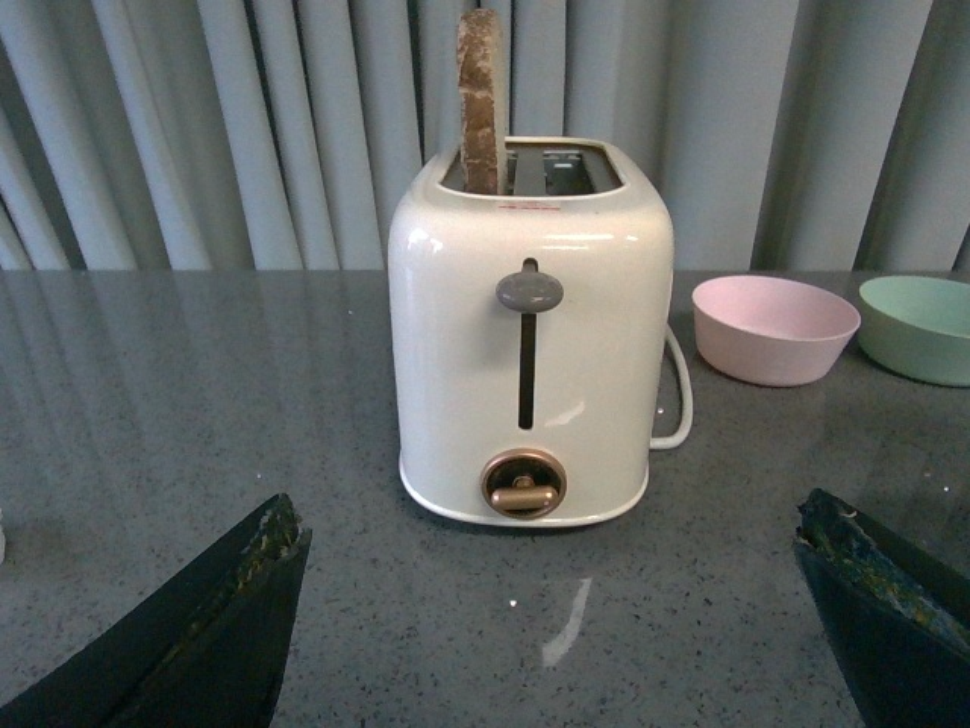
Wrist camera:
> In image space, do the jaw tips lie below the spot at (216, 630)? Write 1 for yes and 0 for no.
0
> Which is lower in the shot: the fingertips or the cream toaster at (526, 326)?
the fingertips
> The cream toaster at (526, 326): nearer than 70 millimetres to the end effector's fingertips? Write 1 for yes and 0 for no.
0
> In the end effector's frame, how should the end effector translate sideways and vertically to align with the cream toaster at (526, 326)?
8 millimetres to the right, then 34 millimetres down
